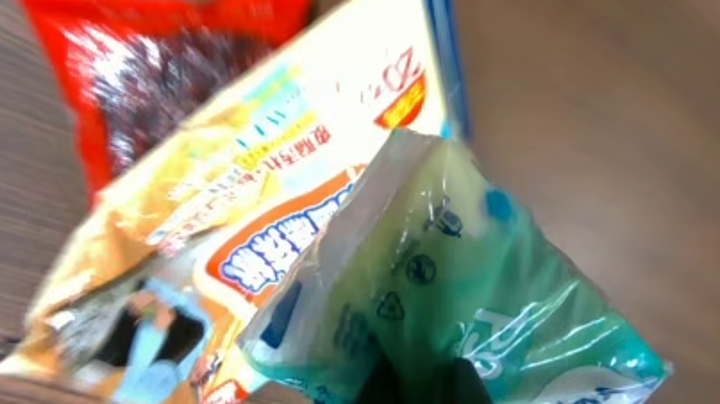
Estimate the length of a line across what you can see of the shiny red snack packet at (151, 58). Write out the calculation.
True span ≈ 11.3 cm
Endpoints: (62, 91), (311, 2)
Span in the image = √((311 − 62)² + (91 − 2)²) = 264 px
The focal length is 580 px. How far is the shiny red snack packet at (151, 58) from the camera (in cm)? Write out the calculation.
Distance from the camera = focal length × true span ÷ span in the image = 580 × 11.3 ÷ 264 = 24.8 cm
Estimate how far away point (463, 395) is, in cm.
7.9
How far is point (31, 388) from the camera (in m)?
0.27
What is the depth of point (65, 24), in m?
0.24
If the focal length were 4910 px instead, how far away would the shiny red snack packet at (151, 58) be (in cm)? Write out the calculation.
Distance from the camera = focal length × true span ÷ span in the image = 4910 × 11.3 ÷ 264 = 210.2 cm
